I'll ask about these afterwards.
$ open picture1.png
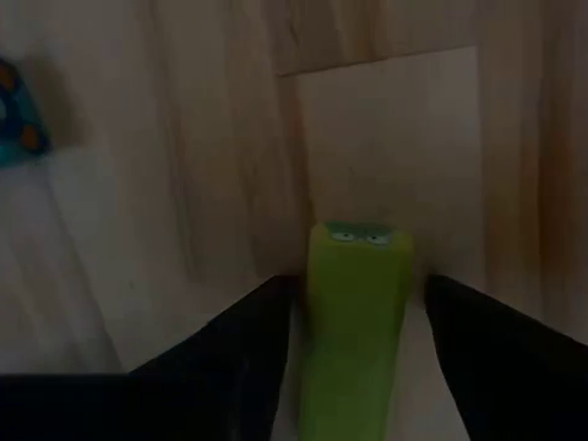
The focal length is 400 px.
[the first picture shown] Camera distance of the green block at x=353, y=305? 91mm
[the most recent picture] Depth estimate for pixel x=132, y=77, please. 93mm
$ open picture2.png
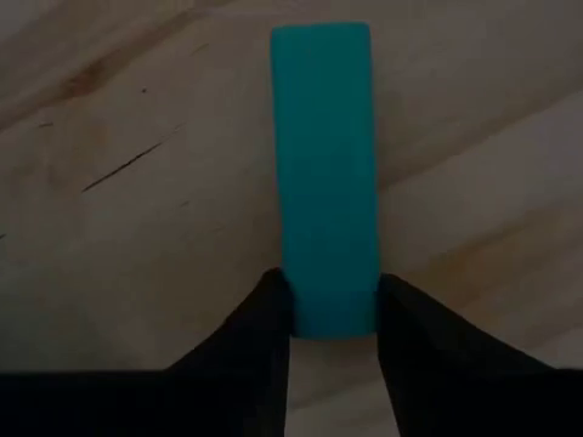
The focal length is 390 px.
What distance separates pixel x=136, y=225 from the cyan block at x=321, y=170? 56mm
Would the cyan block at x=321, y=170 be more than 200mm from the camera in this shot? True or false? false
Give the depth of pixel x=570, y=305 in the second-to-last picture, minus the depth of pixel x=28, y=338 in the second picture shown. -24mm
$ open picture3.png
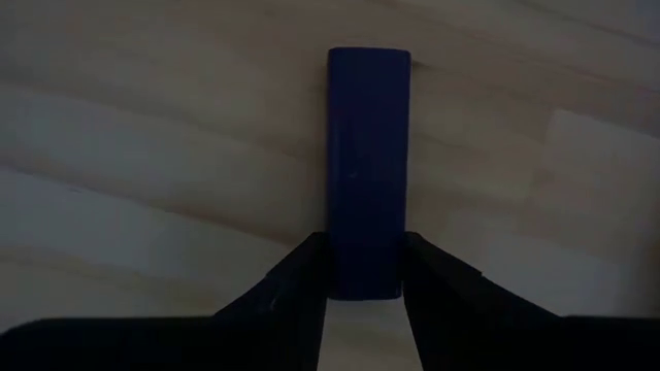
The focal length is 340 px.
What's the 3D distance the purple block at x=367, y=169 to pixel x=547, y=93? 75mm
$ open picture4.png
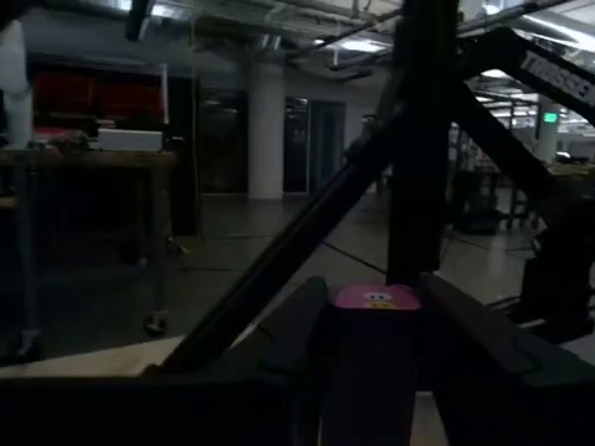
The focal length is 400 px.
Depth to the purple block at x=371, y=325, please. 95mm
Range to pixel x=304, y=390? 68mm
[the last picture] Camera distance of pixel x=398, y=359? 97mm
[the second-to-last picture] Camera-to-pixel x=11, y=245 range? 113mm
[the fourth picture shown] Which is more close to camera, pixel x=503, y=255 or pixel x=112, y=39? pixel x=503, y=255
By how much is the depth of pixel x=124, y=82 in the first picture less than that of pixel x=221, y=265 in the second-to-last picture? 25mm
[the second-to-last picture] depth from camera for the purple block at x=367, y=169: 101mm
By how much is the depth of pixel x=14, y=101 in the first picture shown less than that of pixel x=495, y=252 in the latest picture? 3652mm
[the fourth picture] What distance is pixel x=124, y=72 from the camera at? 3527mm
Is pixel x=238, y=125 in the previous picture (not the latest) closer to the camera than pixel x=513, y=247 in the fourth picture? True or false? true
